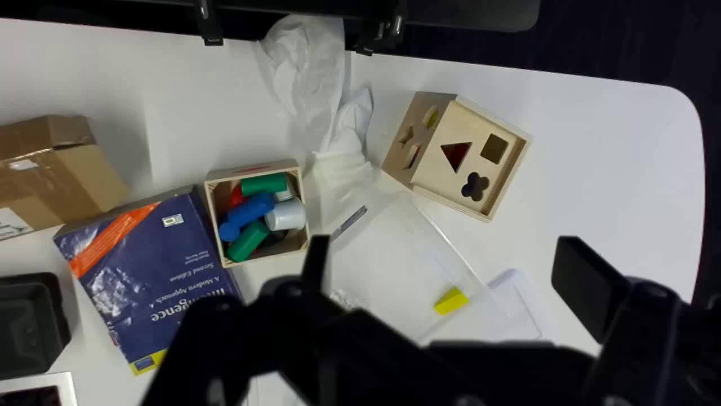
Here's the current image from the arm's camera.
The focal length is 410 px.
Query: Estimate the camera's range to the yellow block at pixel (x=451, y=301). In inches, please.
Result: 31.8 inches
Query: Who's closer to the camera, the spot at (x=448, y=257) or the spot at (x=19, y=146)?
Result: the spot at (x=19, y=146)
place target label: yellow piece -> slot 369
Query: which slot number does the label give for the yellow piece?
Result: The label gives slot 369 for the yellow piece.
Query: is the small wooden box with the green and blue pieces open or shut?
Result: Open at the top
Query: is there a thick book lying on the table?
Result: Yes, there is.
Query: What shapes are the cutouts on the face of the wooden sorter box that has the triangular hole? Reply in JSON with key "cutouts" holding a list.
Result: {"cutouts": ["triangle", "square", "four-lobed clover"]}
